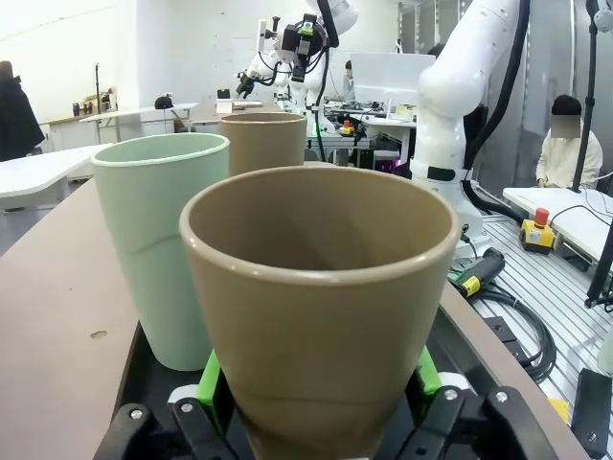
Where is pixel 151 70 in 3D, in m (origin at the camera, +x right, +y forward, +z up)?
(-1.816, 3.541, 1.945)

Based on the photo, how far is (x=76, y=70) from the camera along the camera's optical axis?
3.922m

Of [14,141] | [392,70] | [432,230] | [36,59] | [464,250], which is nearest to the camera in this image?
[432,230]

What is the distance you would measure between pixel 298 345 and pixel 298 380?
0.013 meters

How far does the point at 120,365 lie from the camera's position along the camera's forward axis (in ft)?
0.767

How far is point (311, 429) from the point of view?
9.3 cm

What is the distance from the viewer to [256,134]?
0.286 metres

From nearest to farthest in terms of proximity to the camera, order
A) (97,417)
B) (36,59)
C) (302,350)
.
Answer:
1. (302,350)
2. (97,417)
3. (36,59)

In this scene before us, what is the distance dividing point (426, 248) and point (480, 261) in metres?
0.572

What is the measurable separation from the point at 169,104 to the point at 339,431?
3.121 metres

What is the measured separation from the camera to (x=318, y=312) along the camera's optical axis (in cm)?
7.0

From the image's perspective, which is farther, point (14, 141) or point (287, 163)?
point (14, 141)

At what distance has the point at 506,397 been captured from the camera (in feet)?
0.282

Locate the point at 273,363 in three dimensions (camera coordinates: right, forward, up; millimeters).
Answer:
(-7, 79, -31)

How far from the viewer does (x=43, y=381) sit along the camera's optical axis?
20.2 centimetres

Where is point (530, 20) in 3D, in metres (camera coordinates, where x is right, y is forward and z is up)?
(2.169, 2.355, 2.047)

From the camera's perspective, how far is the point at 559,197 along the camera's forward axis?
907 millimetres

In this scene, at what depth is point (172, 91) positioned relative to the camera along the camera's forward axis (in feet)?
15.477

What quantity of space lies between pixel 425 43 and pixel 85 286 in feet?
17.463

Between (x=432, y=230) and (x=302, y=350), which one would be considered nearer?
(x=302, y=350)

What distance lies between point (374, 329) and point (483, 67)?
657 mm

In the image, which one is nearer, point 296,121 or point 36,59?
point 296,121

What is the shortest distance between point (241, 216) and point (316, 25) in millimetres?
648
